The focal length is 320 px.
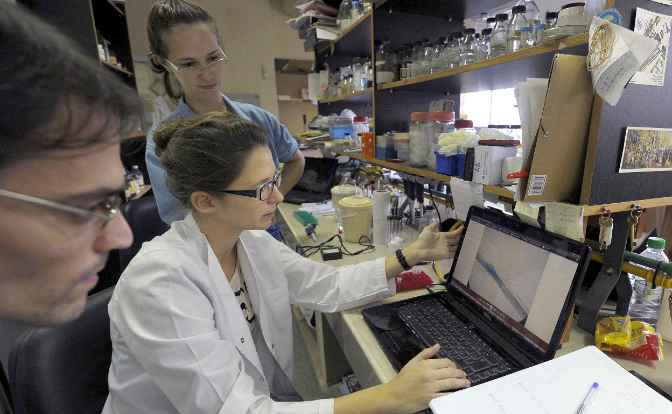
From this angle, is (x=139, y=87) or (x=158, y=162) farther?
(x=139, y=87)

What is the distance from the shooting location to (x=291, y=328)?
1095mm

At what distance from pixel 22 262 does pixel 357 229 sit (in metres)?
1.30

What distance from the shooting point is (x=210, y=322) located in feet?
2.40

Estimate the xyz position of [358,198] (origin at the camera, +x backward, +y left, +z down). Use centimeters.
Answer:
(-158, -11, -4)

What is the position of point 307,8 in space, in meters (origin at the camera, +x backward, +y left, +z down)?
(-2.09, 0.19, -1.31)

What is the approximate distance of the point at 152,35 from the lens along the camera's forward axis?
117 cm

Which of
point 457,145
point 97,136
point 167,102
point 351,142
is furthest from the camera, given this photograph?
point 167,102

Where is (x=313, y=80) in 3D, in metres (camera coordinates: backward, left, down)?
(-2.50, 0.18, -0.99)

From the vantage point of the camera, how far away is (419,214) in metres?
1.72

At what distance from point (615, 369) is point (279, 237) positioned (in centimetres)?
140

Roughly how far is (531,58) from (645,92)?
0.24m

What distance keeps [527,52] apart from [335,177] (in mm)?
1851

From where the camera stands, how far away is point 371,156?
1641mm

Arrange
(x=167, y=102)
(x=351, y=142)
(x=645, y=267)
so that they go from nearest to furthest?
1. (x=645, y=267)
2. (x=351, y=142)
3. (x=167, y=102)

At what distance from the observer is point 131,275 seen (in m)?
0.71

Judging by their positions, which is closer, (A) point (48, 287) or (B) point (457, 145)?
(A) point (48, 287)

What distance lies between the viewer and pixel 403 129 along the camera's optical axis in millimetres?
1641

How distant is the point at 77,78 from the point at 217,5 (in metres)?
4.07

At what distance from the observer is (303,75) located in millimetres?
4547

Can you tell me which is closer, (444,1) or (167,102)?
(444,1)

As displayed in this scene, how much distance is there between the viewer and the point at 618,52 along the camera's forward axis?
1.79 ft

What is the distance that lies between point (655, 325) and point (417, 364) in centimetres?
66
